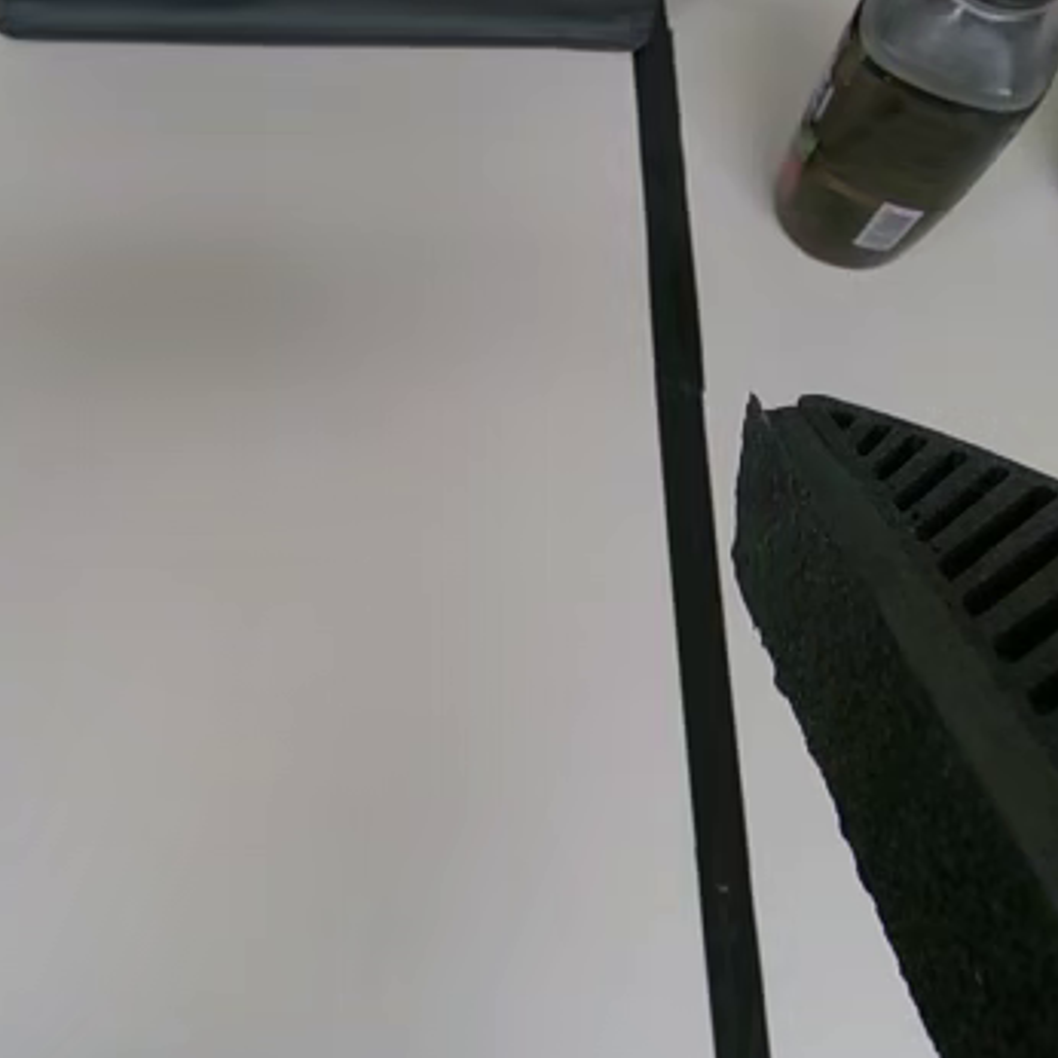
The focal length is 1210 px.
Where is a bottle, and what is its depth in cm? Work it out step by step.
Position in the image: (949, 50)
Opposite edges: (847, 27), (1025, 116)
Span in pixels = sqrt((1025 - 847)^2 + (116 - 27)^2) = 199 px
Real span: about 6.4 cm
Distance = focal length * real span / span in pixels = 1210 * 6.4 / 199 = 38.9 cm
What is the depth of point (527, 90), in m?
0.531
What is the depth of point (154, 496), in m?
0.451
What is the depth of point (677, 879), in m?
0.398
